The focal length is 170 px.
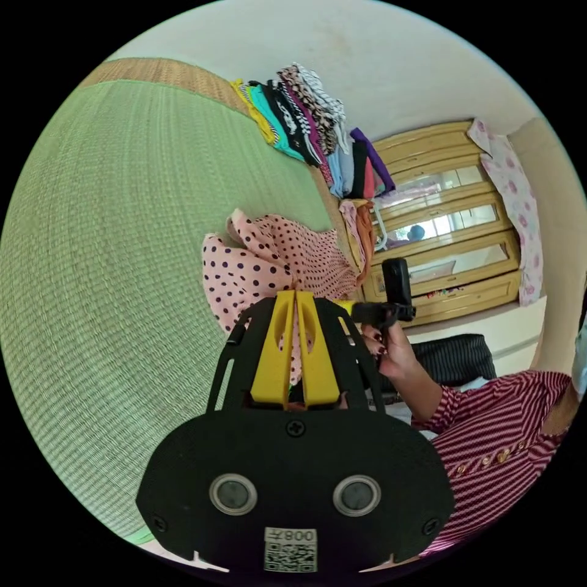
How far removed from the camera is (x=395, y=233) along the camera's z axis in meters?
1.320

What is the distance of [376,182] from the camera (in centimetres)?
96.7

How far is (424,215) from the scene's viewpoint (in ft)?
3.819

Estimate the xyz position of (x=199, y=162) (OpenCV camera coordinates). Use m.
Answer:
(-0.200, -0.280, 0.248)

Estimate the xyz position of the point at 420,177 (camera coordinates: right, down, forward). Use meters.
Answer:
(1.072, -1.070, 1.032)

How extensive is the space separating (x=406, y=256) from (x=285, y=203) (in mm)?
1373

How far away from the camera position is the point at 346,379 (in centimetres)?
6.8

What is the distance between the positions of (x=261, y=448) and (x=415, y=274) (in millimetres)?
1766

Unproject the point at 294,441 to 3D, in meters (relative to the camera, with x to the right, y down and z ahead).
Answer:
(-0.001, 0.045, 0.044)

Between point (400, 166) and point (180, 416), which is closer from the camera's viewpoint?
point (180, 416)

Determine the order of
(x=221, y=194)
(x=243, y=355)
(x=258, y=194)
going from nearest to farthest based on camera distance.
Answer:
(x=243, y=355) → (x=221, y=194) → (x=258, y=194)

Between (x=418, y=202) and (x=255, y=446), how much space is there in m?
1.783

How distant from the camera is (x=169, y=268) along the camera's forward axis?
0.202 meters

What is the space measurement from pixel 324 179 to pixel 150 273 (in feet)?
3.392

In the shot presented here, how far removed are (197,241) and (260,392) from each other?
27.1cm

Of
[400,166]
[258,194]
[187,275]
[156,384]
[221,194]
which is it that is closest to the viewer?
[156,384]

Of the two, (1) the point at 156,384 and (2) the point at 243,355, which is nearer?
(2) the point at 243,355

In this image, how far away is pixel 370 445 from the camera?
4.1 centimetres

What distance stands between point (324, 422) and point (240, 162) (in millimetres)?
517

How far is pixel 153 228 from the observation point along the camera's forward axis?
18.3 centimetres

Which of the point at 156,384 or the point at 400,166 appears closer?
the point at 156,384

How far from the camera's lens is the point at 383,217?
1.305 metres

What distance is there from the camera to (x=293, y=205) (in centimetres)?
50.4
